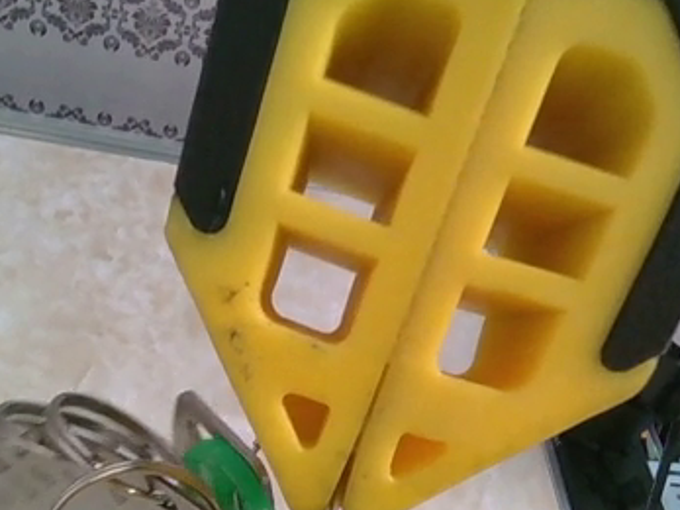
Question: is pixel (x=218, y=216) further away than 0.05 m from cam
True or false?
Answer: True.

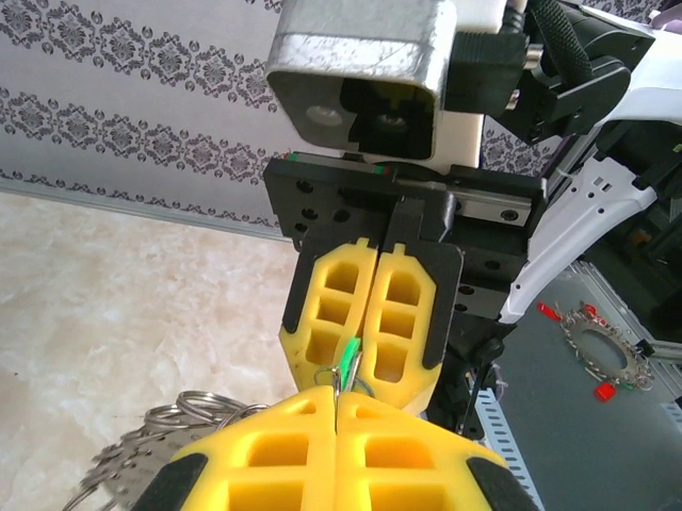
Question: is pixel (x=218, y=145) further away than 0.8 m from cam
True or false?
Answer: False.

